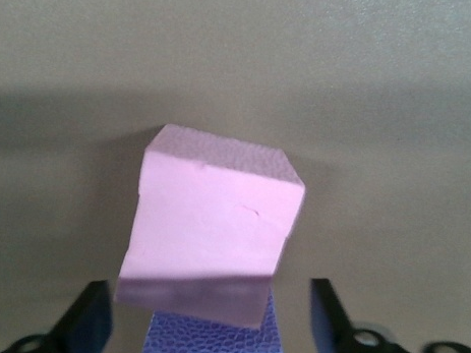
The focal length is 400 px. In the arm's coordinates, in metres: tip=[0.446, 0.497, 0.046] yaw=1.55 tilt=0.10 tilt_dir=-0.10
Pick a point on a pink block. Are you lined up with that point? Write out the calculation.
Pink block: pixel (213, 224)
Where the gripper would land: (211, 289)
Error right in the picture ≈ 0.003 m
Error up in the picture ≈ 0.040 m
Picture right, in the arm's axes = (cos(yaw), sin(yaw)) = (cos(1.55), sin(1.55)) = (0.021, 1.000)
Picture up, in the arm's axes = (-sin(yaw), cos(yaw)) = (-1.000, 0.021)
Move = error right × picture right + error up × picture up = 0.003 × (0.021, 1.000) + 0.040 × (-1.000, 0.021) = (-0.040, 0.004) m
New position = tip + move = (0.446, 0.497) + (-0.040, 0.004) = (0.406, 0.501) m
Length of the move = √((-0.040)² + 0.004²) = 0.040 m
Lined up (within 0.02 m)? 0.040 ≥ 0.02, so no
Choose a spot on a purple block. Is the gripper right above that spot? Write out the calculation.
Purple block: pixel (211, 352)
Where the gripper would land: (211, 289)
Error right in the picture ≈ 0.002 m
Error up in the picture ≈ -0.008 m
Picture right, in the arm's axes = (cos(yaw), sin(yaw)) = (cos(1.55), sin(1.55)) = (0.021, 1.000)
Picture up, in the arm's axes = (-sin(yaw), cos(yaw)) = (-1.000, 0.021)
Move = error right × picture right + error up × picture up = 0.002 × (0.021, 1.000) + (-0.008) × (-1.000, 0.021) = (0.008, 0.002) m
New position = tip + move = (0.446, 0.497) + (0.008, 0.002) = (0.454, 0.499) m
Length of the move = √(0.008² + 0.002²) = 0.008 m
Lined up (within 0.02 m)? 0.008 < 0.02, so yes
